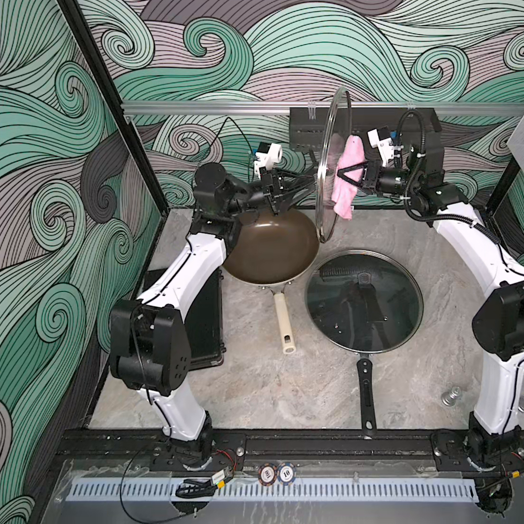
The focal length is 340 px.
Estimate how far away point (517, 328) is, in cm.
53.6
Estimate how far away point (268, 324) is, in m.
0.948
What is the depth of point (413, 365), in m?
0.877
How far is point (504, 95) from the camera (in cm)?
96.2
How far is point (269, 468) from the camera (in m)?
0.728
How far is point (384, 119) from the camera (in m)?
0.972
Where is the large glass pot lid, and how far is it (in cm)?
(358, 300), 88.3 cm
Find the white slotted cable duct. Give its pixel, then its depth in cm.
(77, 490), 71.1 cm
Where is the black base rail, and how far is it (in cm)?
(516, 448), 68.6 cm
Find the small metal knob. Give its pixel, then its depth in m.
(448, 398), 0.807 m
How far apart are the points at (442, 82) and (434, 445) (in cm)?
89.8
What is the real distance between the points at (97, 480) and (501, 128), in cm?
135.8
